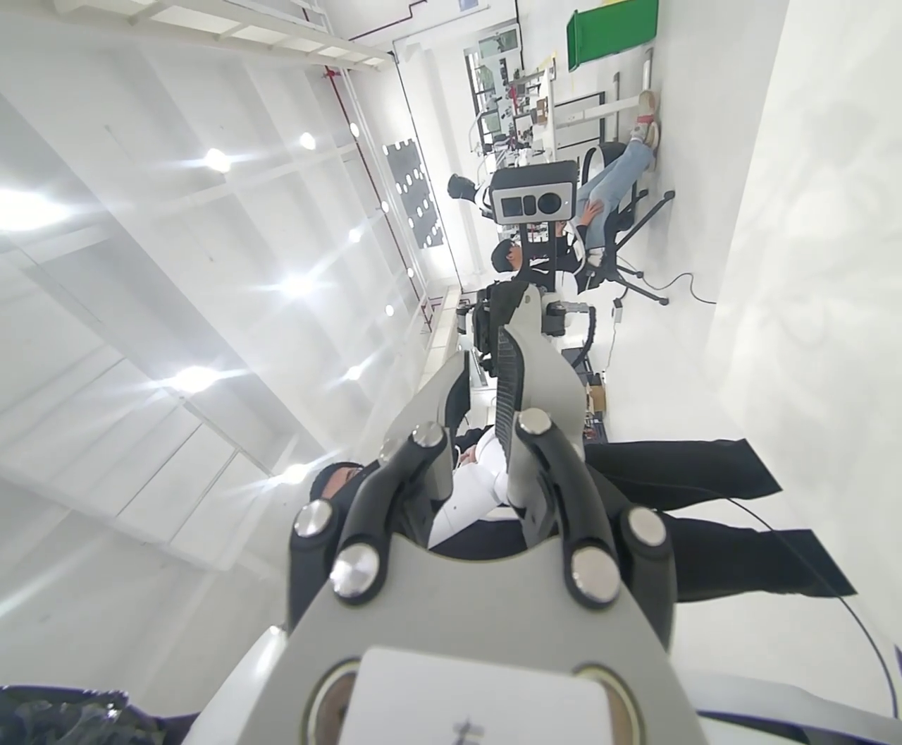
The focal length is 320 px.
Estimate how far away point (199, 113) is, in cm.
368.4
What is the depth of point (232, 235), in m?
3.851
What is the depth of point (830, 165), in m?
0.240
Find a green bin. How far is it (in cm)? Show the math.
Position in the image: (609, 29)
Opposite edges: (567, 42), (657, 21)
Size in the image = √((657 - 567)² + (42 - 21)²) = 92 px
True size ≈ 48.7 cm
Depth = focal length · true size / size in the image = 320 · 48.7 / 92 = 169.4 cm
